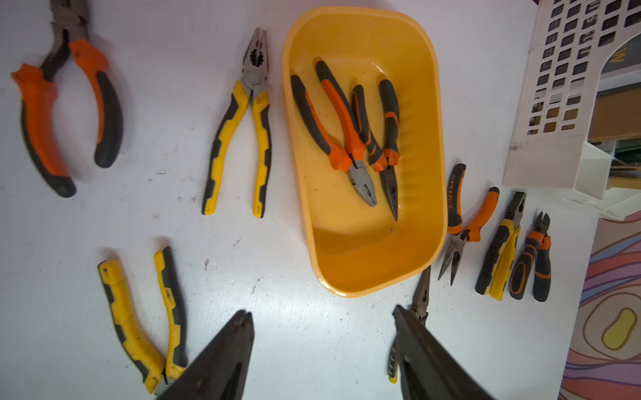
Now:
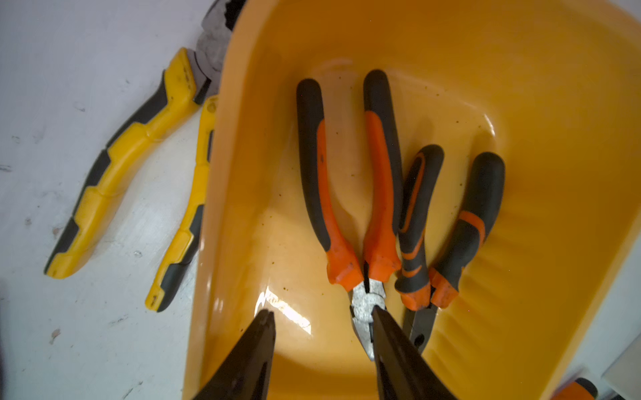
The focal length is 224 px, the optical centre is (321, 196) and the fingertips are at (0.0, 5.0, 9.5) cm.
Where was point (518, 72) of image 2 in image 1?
[376, 41]
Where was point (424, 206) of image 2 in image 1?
[364, 115]
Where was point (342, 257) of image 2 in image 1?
[337, 153]
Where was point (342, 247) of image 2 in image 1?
[336, 147]
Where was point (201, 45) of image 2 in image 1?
[244, 76]
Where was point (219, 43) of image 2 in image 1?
[252, 73]
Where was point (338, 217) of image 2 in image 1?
[328, 136]
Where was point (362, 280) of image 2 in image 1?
[351, 162]
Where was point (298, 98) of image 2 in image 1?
[292, 84]
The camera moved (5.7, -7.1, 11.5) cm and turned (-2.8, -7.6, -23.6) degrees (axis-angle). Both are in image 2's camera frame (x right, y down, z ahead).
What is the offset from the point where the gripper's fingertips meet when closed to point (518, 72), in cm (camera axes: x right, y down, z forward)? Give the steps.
Same point in image 1: (376, 41)
Lens distortion: small, but non-square pixels can throw off triangulation
Depth ≈ 10.3 cm
Right of the camera ≈ 9.0 cm
Down from the camera ≈ -5.3 cm
Offset = (right, down, depth) − fingertips = (9.0, -5.3, 10.3) − (0.0, 5.0, 9.5) = (9.0, -10.3, 0.8) cm
Between the fingers? no
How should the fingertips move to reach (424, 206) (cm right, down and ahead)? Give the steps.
Same point in image 1: (364, 115)
Lens distortion: small, but non-square pixels can throw off triangulation
Depth ≈ 12.4 cm
Right of the camera = (x − centre x) × depth ÷ focal length = (424 − 321) × 12.4 ÷ 224 = 5.7 cm
Down from the camera = (y − centre y) × depth ÷ focal length = (206 − 196) × 12.4 ÷ 224 = 0.6 cm
Offset = (right, down, depth) − fingertips = (5.7, 0.6, 12.4) − (0.0, 5.0, 9.5) = (5.7, -4.4, 2.9) cm
Between the fingers? no
